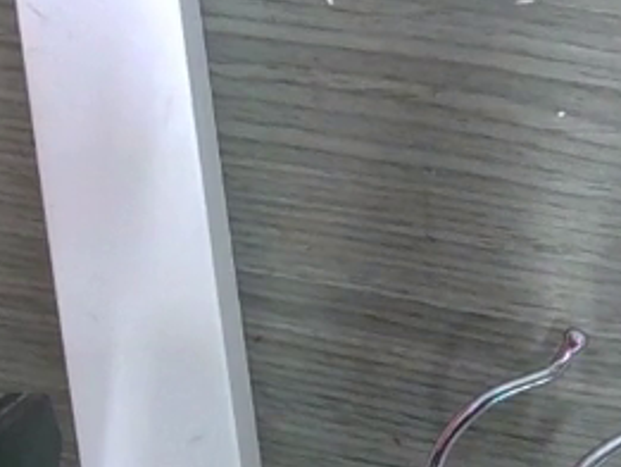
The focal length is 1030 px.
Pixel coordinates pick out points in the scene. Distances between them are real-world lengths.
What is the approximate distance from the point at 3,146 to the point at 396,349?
87mm

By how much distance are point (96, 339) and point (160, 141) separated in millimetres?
36

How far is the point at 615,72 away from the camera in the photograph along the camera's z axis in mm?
190

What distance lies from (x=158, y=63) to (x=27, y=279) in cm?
5.4

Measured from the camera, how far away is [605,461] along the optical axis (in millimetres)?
189

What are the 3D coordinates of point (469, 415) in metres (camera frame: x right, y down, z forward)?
(0.028, 0.032, 0.179)

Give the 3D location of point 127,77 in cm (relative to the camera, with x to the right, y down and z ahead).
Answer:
(-3.1, -2.7, 18.2)

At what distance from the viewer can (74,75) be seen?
0.183 meters

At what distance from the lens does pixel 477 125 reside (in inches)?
7.64

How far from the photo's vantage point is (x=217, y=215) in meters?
0.188

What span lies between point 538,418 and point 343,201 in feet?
0.182

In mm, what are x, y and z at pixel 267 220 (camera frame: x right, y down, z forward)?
(-8, -2, 199)

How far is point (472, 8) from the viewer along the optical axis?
19.4cm

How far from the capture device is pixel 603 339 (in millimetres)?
190

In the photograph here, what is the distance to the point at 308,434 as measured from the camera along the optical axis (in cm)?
19.7

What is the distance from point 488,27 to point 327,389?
0.075m

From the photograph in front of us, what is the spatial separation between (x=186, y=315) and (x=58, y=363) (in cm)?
4.0

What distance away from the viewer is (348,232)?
7.76 inches
